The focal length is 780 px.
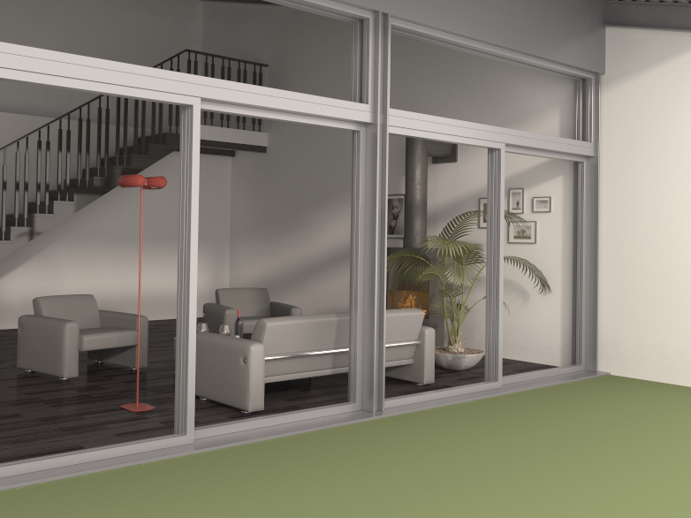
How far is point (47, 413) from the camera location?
19.0 feet

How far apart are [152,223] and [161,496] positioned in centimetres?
859

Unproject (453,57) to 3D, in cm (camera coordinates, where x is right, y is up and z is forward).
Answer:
(133, 248, 959)

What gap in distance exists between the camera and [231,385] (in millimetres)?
6008

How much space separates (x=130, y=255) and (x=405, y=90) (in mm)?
4940

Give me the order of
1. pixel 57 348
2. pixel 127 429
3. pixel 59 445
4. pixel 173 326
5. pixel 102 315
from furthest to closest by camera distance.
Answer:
pixel 173 326, pixel 102 315, pixel 57 348, pixel 127 429, pixel 59 445

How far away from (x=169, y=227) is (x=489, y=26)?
7060 mm

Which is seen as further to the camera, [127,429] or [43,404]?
[43,404]

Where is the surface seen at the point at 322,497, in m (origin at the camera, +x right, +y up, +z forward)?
(-0.12, -1.22, 4.09)

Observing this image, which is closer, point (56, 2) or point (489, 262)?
point (489, 262)

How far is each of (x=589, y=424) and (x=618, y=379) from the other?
84.5 inches

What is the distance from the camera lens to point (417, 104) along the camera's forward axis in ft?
32.9

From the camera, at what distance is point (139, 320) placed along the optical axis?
6.00 metres

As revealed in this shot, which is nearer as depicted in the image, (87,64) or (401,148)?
(87,64)

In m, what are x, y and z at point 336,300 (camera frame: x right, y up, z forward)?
(-0.13, -0.58, 11.20)

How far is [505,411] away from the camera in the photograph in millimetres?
6270

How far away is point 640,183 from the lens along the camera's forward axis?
25.9 ft

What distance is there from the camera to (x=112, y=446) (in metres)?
4.63

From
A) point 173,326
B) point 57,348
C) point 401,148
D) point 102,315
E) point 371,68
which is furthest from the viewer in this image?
point 173,326

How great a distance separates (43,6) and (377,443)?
383 inches

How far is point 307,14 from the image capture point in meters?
11.6

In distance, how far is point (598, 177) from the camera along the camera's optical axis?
8096 millimetres

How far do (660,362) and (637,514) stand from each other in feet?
13.4
